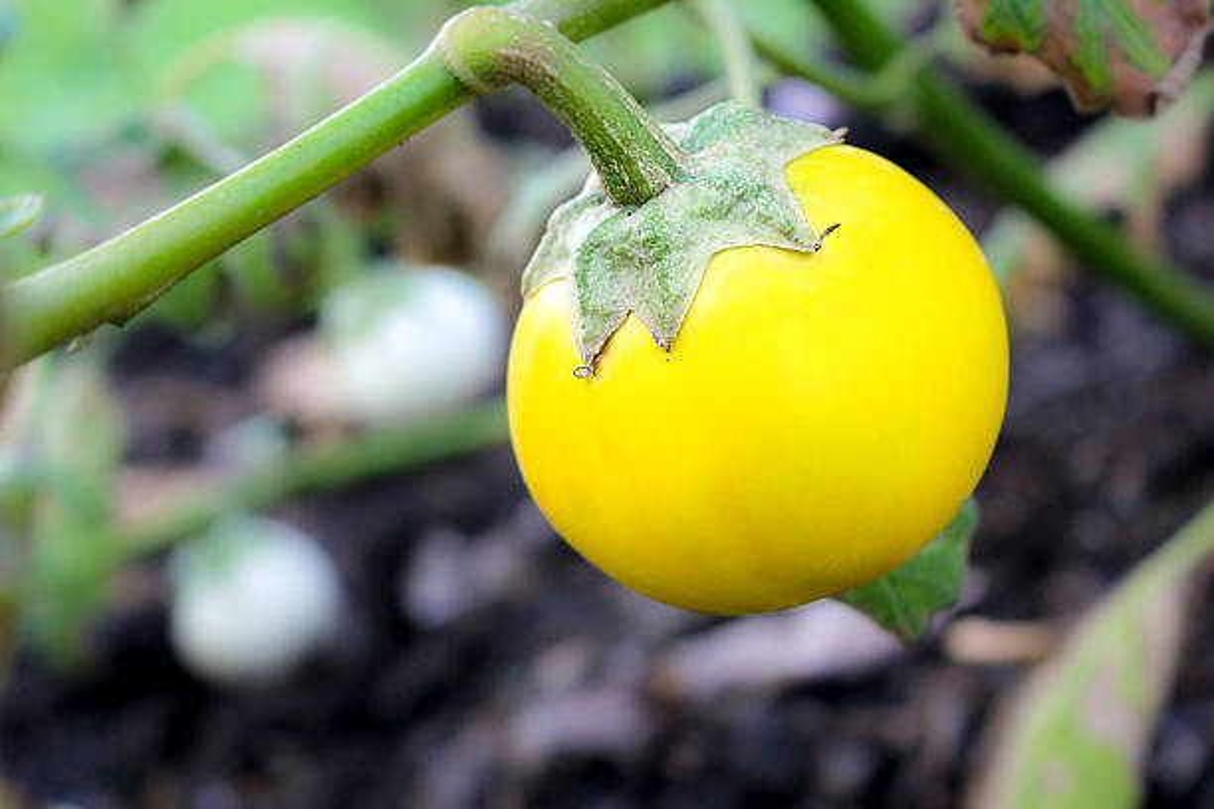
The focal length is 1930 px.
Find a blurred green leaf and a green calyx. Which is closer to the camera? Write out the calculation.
Blurred green leaf: at (921, 581), depth ≈ 20.6 cm
Green calyx: at (679, 225), depth ≈ 17.9 cm
Compare the depths: 17.9 < 20.6
Closer: green calyx
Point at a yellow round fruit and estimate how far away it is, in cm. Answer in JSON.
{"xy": [774, 403], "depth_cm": 16.9}
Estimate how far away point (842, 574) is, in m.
0.178
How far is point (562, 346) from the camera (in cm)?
17.7
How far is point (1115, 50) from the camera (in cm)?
20.3
